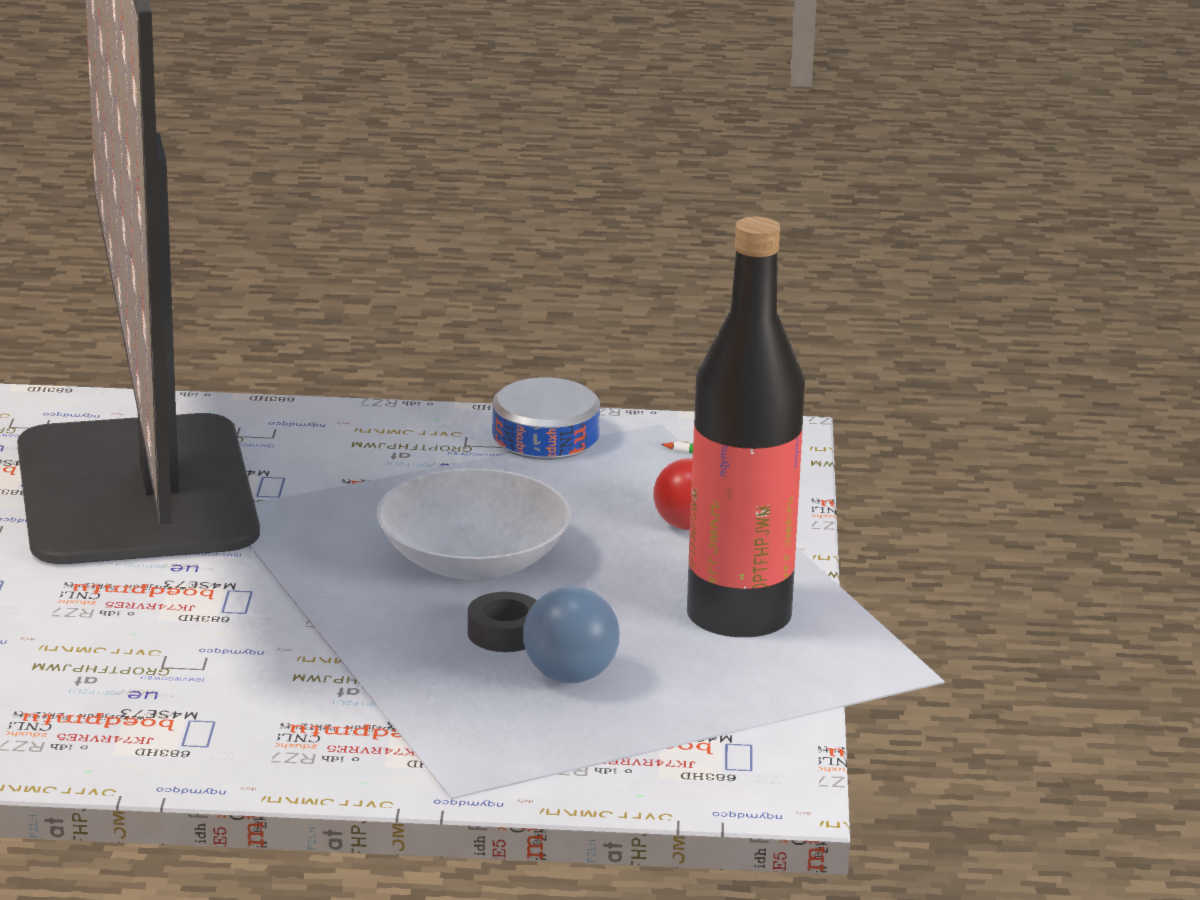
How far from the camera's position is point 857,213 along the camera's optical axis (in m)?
5.282

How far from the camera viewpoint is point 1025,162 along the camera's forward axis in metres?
5.498

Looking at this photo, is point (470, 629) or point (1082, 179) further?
point (1082, 179)

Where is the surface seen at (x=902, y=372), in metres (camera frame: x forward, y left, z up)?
(4.751, -0.435, 0.112)

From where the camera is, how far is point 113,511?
2472 mm

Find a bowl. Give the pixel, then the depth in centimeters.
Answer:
(473, 521), 247.7 centimeters

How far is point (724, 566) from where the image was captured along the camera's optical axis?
2.322 m

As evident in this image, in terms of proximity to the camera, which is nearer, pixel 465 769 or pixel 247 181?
pixel 465 769

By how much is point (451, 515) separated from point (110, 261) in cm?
34.2

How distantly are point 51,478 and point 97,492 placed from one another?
44 mm

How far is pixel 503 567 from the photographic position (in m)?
2.376

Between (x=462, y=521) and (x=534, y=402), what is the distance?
6.37 inches

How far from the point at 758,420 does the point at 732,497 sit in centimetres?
6.2

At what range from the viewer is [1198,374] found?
4.768 metres

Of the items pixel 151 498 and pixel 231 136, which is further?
pixel 231 136

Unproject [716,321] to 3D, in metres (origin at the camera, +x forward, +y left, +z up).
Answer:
(4.895, -0.173, 0.191)

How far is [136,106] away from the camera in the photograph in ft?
6.986

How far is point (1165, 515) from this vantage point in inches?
172.09

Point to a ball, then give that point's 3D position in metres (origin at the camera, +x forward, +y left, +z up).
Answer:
(571, 634), at (2.243, 0.019, -0.125)
